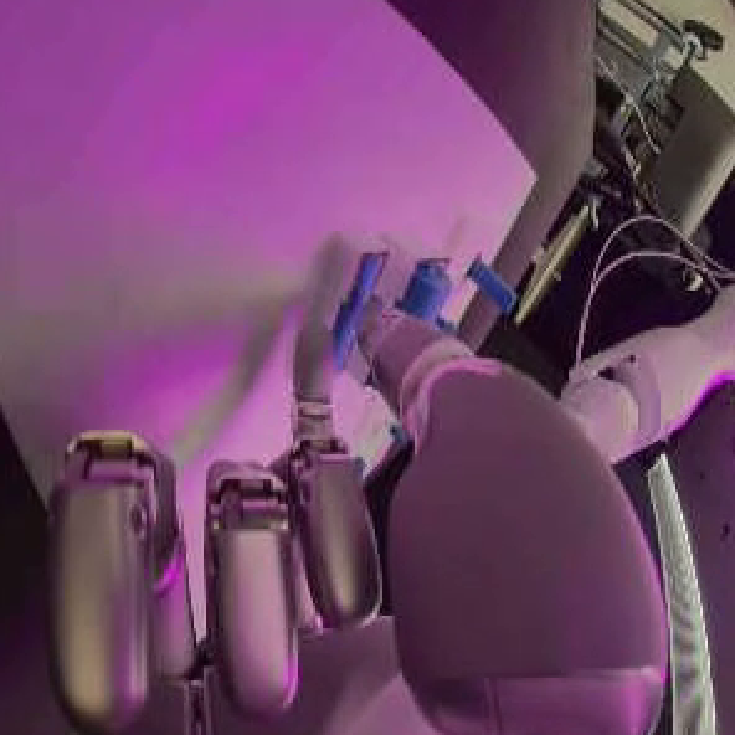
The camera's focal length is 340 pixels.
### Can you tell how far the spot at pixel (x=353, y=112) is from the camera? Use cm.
approx. 10.0 centimeters

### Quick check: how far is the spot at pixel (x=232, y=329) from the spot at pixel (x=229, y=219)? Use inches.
approx. 1.3 inches

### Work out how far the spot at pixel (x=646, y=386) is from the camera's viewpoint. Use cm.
approx. 31.8 centimeters

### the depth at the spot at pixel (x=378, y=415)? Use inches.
approx. 12.8 inches

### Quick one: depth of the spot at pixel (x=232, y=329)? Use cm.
approx. 11.0 centimeters

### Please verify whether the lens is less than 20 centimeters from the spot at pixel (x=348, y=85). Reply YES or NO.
YES

